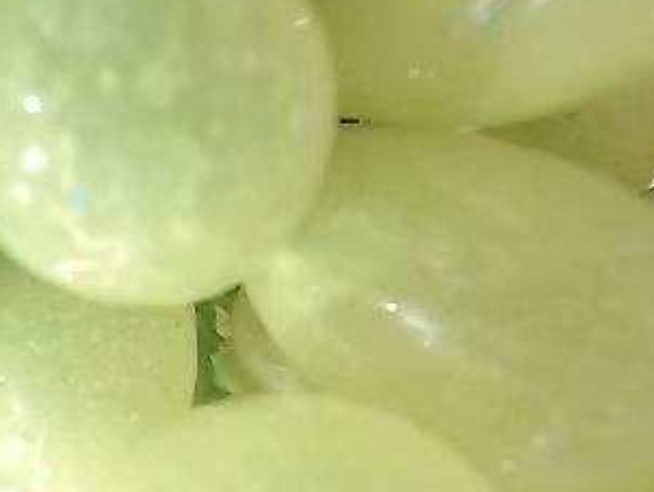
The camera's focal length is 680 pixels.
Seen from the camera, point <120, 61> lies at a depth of 5.0 centimeters.
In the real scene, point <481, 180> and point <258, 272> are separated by 2.1 centimeters, point to point.
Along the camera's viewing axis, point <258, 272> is 6.5 centimeters out.
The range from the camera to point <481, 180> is 6.5 centimeters.
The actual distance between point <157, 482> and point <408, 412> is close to 2.4 centimeters.
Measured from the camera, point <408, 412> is 6.5 centimeters away.
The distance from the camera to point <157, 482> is 5.9 centimeters.
